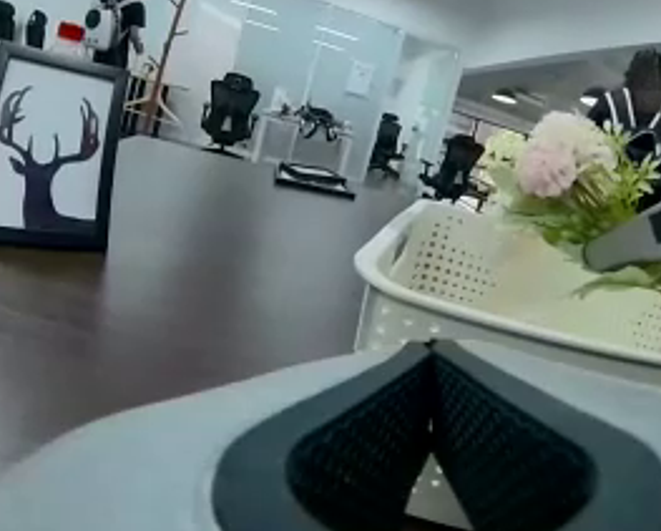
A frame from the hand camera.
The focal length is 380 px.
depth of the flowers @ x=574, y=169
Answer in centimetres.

~20.8 centimetres

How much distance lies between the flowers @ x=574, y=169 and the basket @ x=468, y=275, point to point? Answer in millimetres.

~195 millimetres

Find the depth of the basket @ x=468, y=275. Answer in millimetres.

~389 millimetres

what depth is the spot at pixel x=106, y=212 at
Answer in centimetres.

~41.9 centimetres

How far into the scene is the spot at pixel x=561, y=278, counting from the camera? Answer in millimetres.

~357 millimetres

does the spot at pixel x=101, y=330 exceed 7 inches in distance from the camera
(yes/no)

yes

